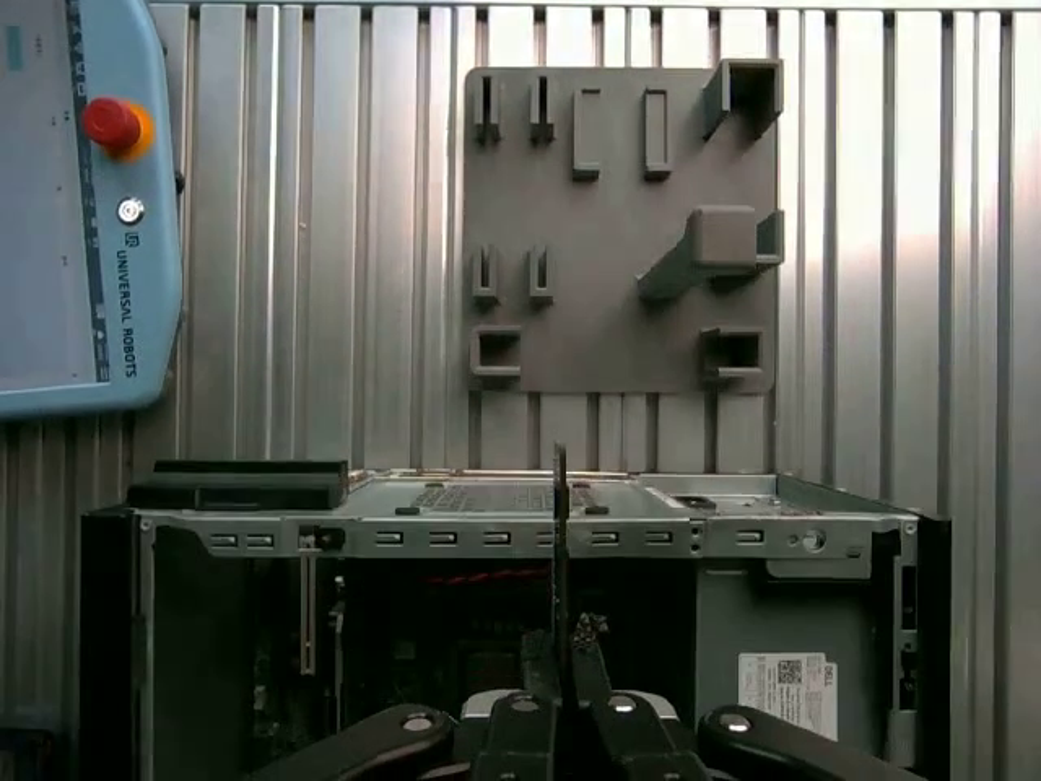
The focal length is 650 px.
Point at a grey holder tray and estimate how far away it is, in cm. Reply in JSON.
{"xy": [623, 223], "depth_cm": 42.8}
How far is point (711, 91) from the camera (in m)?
0.409
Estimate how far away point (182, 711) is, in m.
0.336
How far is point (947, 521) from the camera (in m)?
0.262
